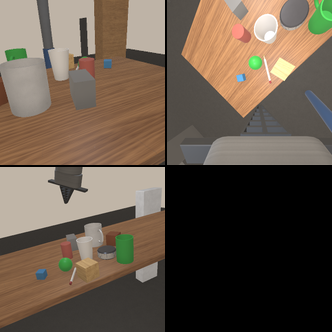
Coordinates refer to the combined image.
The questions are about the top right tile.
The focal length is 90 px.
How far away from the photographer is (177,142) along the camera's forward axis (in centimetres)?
187.8

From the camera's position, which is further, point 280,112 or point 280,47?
point 280,112

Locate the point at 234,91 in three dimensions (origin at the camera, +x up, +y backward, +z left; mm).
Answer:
(-48, -453, 77)

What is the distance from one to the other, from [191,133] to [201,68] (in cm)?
240.2

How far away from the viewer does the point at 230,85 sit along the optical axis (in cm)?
45.4

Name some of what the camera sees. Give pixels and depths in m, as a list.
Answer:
- cylinder (241, 33): 0.299 m
- pencil (267, 69): 0.360 m
- cup (266, 28): 0.308 m
- can (293, 14): 0.266 m
- mug (330, 12): 0.257 m
- ball (255, 62): 0.323 m

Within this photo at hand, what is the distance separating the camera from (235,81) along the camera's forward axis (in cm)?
43.8

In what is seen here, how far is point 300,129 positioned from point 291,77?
83.5 centimetres

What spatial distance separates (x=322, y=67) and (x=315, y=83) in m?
0.208

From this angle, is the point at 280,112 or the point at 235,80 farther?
the point at 280,112

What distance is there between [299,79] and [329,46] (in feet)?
1.595

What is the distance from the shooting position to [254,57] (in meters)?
0.327

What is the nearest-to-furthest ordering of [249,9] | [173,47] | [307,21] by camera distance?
[307,21], [249,9], [173,47]

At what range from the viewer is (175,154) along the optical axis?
1.743 meters

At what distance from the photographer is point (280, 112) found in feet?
4.457

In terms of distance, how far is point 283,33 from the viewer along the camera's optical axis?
0.317 metres

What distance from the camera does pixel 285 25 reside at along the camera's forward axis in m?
0.282

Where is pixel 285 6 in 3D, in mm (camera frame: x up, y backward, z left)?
(241, -269, -116)
